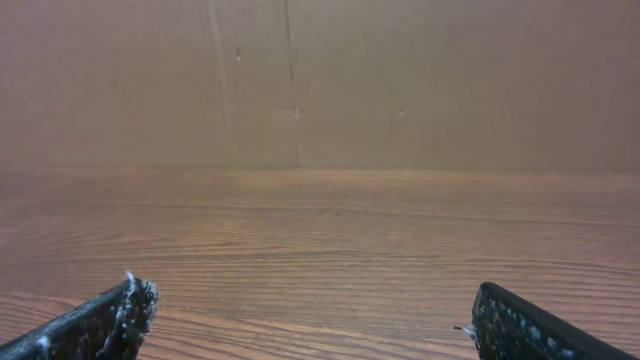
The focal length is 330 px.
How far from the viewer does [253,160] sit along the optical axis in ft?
2.220

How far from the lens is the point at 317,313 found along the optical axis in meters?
0.323

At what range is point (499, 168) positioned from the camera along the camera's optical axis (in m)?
0.586

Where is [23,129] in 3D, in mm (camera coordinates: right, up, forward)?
(-695, 116, 761)

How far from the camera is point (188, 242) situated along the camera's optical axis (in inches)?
17.73

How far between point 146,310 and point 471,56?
1.892 feet

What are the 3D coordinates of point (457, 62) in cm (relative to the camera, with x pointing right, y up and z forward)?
(23.1, 19.1, 53.2)

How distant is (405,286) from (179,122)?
55.5cm

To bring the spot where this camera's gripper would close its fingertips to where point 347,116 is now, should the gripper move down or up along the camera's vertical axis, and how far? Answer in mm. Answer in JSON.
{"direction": "up", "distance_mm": 150}

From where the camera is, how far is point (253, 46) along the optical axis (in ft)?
1.919

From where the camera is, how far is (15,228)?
0.522 metres

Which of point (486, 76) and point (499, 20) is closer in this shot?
point (499, 20)

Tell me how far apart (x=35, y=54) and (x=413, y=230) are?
2.717 feet

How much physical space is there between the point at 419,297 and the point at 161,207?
0.438 metres

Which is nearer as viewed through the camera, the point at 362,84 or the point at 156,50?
the point at 362,84

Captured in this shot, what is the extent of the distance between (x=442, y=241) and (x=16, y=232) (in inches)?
25.41

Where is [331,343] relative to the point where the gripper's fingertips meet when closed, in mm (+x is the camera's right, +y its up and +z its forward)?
(13, -114, 197)

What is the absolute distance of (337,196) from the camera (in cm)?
54.0

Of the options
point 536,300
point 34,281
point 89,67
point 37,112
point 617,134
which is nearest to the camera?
point 536,300

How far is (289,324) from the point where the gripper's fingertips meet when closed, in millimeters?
244

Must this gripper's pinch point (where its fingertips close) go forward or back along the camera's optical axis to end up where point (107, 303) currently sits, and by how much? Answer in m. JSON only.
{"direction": "back", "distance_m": 0.019}

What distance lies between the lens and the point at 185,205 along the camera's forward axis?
550 mm

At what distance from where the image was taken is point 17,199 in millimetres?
624

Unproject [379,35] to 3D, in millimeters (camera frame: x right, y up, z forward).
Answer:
(104, 239, 539)

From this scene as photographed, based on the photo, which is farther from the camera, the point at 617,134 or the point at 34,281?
the point at 617,134

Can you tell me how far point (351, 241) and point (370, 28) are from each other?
1.157ft

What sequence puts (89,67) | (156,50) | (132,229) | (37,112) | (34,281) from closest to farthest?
(34,281) < (132,229) < (156,50) < (89,67) < (37,112)
